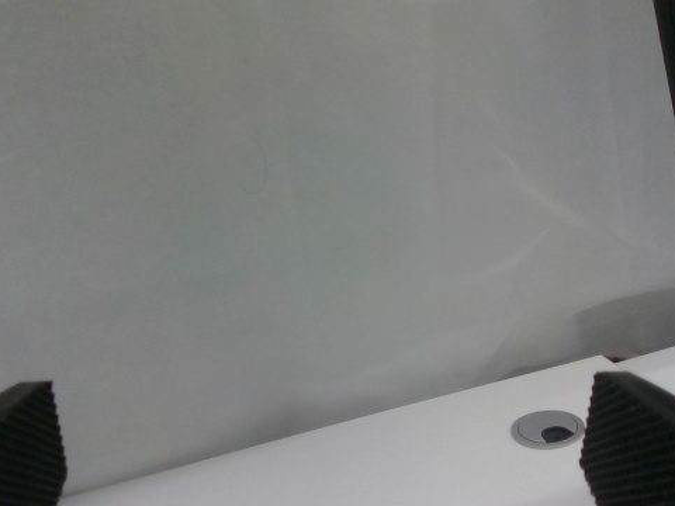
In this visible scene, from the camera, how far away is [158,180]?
566mm

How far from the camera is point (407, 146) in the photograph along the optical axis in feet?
2.003

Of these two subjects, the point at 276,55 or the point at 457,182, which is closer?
the point at 276,55

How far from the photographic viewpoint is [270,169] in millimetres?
585

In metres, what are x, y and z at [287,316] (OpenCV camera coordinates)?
(-0.049, 0.062, 0.615)

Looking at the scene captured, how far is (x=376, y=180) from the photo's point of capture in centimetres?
61.0

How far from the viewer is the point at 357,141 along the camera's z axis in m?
0.599

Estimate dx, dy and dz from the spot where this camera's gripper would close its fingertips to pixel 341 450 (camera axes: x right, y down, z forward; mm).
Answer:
(4, 144, 451)

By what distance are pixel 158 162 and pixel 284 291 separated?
0.555 feet

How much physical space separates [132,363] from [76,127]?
22.3cm

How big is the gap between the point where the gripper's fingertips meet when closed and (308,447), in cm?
49.1

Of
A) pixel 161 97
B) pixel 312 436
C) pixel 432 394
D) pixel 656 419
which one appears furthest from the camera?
pixel 432 394

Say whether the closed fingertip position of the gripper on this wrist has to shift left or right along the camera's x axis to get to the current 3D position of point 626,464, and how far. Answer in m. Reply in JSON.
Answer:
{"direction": "right", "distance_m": 0.049}

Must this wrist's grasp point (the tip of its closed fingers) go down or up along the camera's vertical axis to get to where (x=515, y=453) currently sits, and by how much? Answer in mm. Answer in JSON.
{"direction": "down", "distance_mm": 126}

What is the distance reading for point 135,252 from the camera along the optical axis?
57.3 centimetres

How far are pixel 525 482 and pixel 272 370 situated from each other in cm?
25.3

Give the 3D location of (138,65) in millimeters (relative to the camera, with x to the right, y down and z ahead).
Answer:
(-173, -164, 546)

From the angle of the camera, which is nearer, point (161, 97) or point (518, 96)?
point (161, 97)

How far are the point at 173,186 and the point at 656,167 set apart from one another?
0.483m

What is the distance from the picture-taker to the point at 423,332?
0.650 metres

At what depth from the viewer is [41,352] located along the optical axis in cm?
57.1

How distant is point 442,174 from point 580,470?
11.25 inches

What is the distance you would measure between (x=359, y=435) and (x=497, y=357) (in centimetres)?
17.7

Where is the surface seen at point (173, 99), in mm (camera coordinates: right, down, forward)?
(-145, -137, 556)

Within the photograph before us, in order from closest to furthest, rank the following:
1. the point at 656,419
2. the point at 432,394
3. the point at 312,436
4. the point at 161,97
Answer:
the point at 656,419 < the point at 161,97 < the point at 312,436 < the point at 432,394

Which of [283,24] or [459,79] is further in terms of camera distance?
[459,79]

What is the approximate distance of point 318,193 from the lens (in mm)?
599
